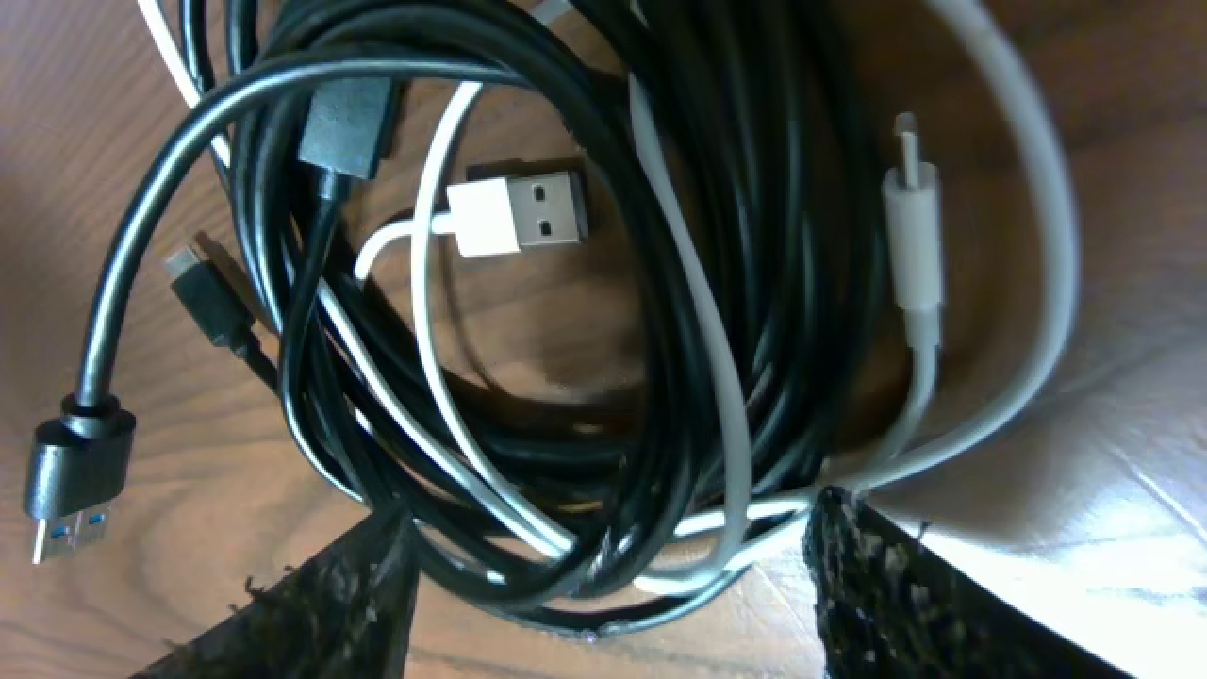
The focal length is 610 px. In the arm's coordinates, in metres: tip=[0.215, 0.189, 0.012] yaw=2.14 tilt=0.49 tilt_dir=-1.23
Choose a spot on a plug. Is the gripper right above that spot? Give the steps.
Plug: pixel (85, 440)
Where the gripper would land: (619, 532)
Offset right in the image ≈ -0.083 m
Offset up in the image ≈ 0.014 m
Image right, in the arm's axes = (cos(yaw), sin(yaw)) = (cos(2.14), sin(2.14)) = (-0.539, 0.842)
Image up, in the arm's axes = (-sin(yaw), cos(yaw)) = (-0.842, -0.539)
Move = offset right · image right + offset up · image up = -0.083 · (-0.539, 0.842) + 0.014 · (-0.842, -0.539) = (0.033, -0.077) m
Goal = tip + move = (0.215, 0.189) + (0.033, -0.077) = (0.248, 0.112) m
Distance to move = √(0.033² + (-0.077)²) = 0.084 m
Lined up (within 0.02 m)? 0.084 ≥ 0.02, so no
